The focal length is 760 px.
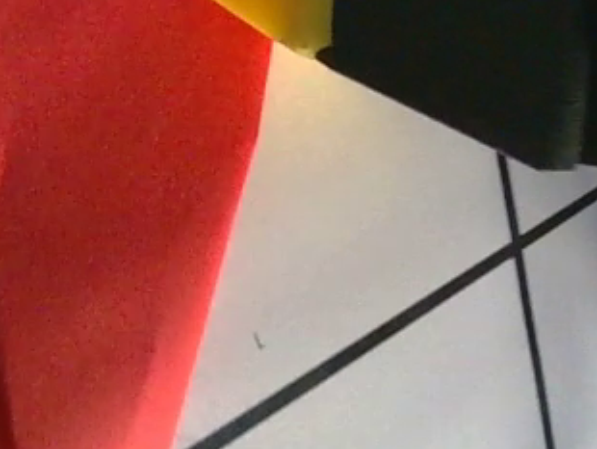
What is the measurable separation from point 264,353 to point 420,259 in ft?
0.140

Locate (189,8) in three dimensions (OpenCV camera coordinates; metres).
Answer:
(-0.017, -0.035, 0.125)

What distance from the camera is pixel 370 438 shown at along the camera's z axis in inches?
6.34

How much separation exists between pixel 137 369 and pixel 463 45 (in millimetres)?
73

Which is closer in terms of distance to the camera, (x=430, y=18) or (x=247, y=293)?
(x=430, y=18)

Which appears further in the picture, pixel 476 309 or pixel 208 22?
pixel 476 309

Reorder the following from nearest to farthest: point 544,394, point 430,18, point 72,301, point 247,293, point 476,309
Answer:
point 430,18
point 72,301
point 247,293
point 476,309
point 544,394

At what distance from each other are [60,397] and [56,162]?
3.5cm

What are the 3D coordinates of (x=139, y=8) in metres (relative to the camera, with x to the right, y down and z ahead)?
(-0.024, -0.033, 0.120)

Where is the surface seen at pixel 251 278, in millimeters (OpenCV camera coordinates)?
(-8, 10, 139)

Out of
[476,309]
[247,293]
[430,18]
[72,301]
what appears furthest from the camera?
[476,309]

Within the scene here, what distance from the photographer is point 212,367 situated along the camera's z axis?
13.7 centimetres

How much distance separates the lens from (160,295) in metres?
0.128

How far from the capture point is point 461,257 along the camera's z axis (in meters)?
0.172

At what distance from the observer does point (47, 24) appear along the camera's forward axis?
0.113 metres

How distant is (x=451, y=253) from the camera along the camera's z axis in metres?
0.170

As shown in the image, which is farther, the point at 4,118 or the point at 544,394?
the point at 544,394

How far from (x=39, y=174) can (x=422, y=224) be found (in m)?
0.081

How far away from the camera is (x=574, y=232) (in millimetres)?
199

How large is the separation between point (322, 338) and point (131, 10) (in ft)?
0.229

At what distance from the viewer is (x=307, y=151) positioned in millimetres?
144

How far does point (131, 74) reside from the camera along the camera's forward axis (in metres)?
0.121
